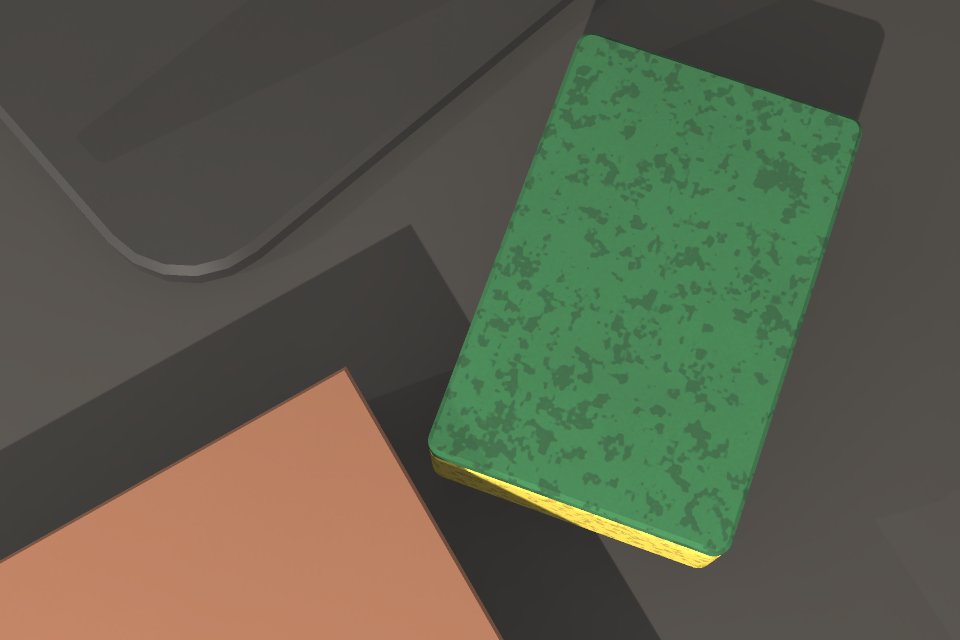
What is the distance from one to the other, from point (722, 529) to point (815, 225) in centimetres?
7.3

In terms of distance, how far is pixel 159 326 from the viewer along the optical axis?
0.37m

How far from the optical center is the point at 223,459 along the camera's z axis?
320 mm

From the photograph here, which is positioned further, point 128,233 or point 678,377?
point 128,233

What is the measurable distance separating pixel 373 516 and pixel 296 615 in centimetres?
2.6

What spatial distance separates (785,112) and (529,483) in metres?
0.10

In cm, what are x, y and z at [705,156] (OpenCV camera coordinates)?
(5.2, -3.7, 34.5)

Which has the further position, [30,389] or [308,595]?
[30,389]

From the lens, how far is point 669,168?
34.5 centimetres

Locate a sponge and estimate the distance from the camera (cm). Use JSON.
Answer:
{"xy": [646, 301], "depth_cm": 33.7}

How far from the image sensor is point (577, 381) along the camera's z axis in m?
0.33

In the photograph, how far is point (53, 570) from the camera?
0.31 metres

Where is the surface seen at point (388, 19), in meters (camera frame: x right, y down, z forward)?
(-0.023, -0.075, 0.379)

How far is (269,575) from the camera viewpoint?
31.4 cm

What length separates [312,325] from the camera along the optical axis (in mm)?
369

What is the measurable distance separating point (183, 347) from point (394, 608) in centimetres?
9.4

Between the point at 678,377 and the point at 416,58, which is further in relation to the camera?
the point at 416,58

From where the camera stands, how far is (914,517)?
35.6 centimetres
